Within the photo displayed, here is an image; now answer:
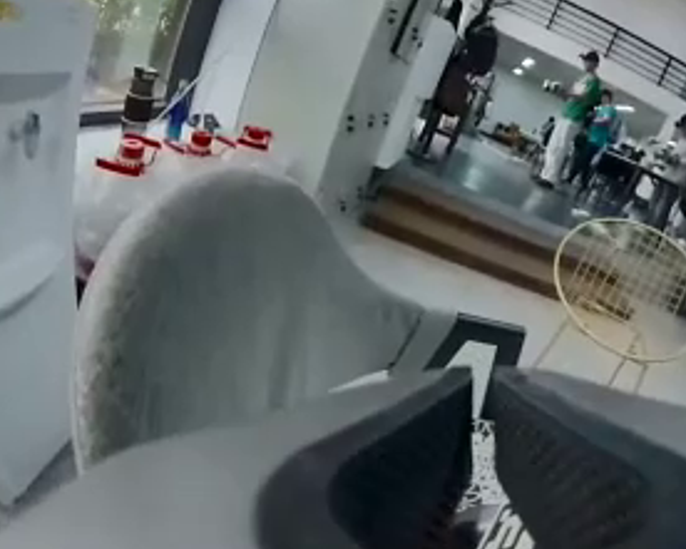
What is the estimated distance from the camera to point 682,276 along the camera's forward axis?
2180 millimetres

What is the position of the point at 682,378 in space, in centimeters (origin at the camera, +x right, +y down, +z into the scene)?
(175.3, 70.8, 152.3)

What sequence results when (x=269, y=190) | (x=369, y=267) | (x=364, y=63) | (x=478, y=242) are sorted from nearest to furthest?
1. (x=269, y=190)
2. (x=364, y=63)
3. (x=369, y=267)
4. (x=478, y=242)

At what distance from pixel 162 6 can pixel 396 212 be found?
1.56 m

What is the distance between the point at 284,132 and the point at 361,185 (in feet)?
2.42

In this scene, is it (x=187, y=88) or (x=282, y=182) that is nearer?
(x=282, y=182)

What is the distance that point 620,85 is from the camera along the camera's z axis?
297.0cm

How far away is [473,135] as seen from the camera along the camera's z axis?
165.03 inches

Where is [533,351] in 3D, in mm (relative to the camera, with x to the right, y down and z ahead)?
(807, 378, 1541)

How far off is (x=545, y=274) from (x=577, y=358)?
634 millimetres

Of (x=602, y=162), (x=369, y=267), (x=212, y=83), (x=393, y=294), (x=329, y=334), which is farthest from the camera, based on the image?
(x=602, y=162)

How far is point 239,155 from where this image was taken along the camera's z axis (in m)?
1.25

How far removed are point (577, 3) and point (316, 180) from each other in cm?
392.0

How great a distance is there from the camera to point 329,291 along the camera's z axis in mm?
362

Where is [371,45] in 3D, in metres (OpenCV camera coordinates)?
(0.055, -0.815, 1.217)

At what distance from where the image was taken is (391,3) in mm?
1148

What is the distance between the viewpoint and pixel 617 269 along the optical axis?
7.311 feet

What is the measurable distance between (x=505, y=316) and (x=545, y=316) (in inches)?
11.50

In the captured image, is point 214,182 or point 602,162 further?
point 602,162

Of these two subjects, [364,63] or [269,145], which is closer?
[364,63]

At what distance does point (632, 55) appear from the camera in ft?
9.05

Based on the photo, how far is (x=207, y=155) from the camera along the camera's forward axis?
1139 millimetres

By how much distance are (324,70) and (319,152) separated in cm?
30.6
